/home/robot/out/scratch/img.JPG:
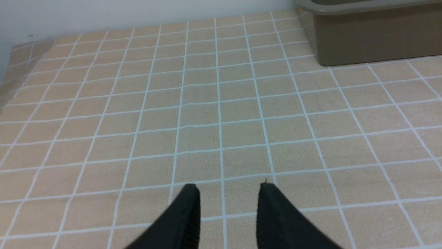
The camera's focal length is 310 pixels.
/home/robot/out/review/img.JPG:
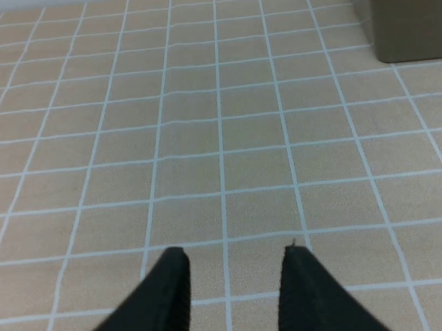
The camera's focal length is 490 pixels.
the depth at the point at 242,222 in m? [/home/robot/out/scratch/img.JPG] 0.250
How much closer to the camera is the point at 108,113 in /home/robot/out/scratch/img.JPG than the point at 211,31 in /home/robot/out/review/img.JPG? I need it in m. 0.088
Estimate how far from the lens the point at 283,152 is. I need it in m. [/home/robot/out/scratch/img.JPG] 0.298
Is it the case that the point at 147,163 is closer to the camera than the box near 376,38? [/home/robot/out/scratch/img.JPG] yep
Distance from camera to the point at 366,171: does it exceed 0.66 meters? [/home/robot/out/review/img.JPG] nope
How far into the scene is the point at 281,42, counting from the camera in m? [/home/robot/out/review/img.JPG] 0.436
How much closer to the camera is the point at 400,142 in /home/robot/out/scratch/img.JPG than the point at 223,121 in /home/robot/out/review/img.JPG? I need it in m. 0.056
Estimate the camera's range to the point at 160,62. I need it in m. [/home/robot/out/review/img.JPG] 0.431
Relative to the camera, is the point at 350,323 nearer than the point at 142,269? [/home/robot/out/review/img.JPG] yep
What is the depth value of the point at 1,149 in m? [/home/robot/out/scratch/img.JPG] 0.346
